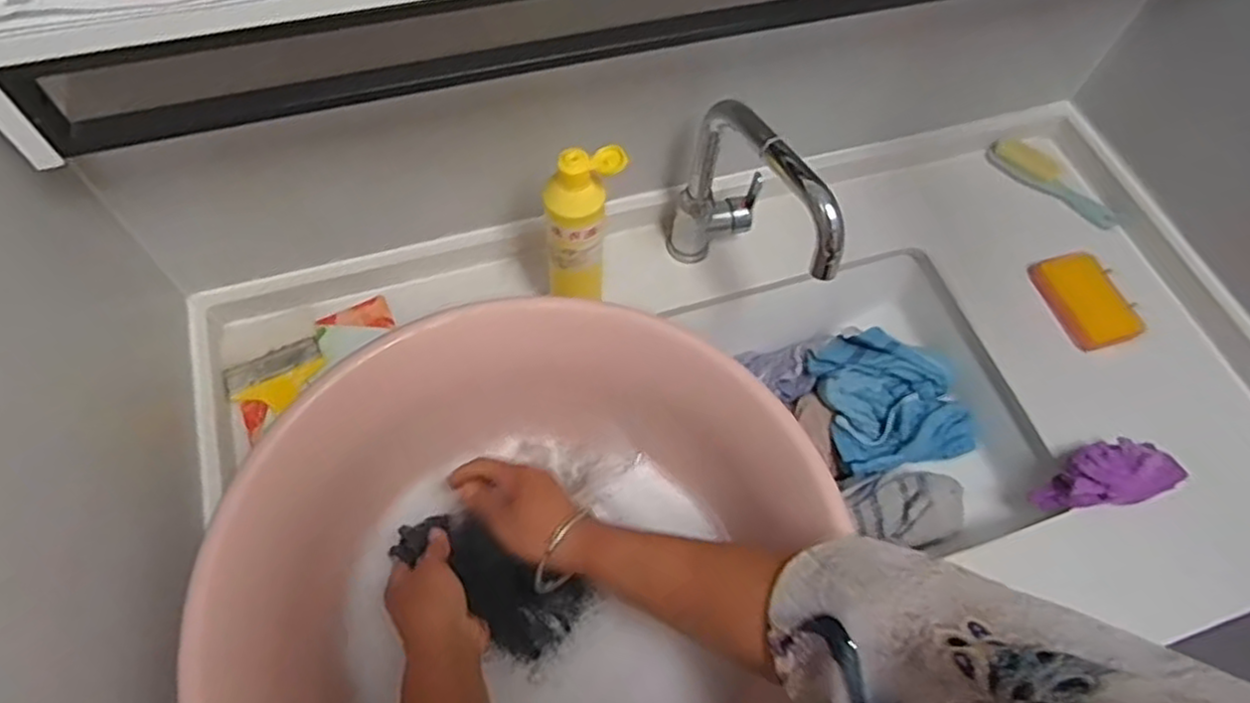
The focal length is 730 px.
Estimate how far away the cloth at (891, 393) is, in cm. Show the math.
Opposite edges: (868, 328), (913, 463)
Actual size ≈ 15.7 cm
Size in the image = sqrt((913 - 868)^2 + (463 - 328)^2) = 142 px
Depth = focal length * actual size / size in the image = 730 * 15.7 / 142 = 80.7 cm
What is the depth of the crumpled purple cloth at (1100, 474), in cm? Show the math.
Opposite edges: (1036, 490), (1187, 476)
Actual size ≈ 14.4 cm
Size in the image = sqrt((1187 - 1036)^2 + (490 - 476)^2) = 152 px
Depth = focal length * actual size / size in the image = 730 * 14.4 / 152 = 69.2 cm
